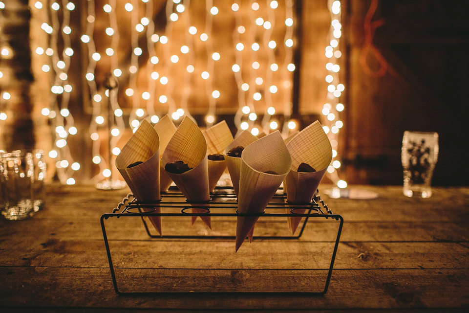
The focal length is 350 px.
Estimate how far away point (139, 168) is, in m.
0.403
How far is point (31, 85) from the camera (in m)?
1.139
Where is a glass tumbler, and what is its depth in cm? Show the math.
Position in the image: (418, 162)
Edges: (416, 196), (421, 131)
Apparent span = sqrt((421 - 416)^2 + (196 - 131)^2) = 65 px
Real span: about 15.5 cm
Distance = focal length * real span / apparent span = 350 * 15.5 / 65 = 83.5 cm
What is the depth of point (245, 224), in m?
0.423
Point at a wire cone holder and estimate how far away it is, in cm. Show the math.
Position in the image: (216, 247)
Edges: (106, 245), (337, 247)
Apparent span = sqrt((337 - 106)^2 + (247 - 245)^2) = 231 px
Real span: about 34.0 cm
Distance = focal length * real span / apparent span = 350 * 34.0 / 231 = 51.5 cm
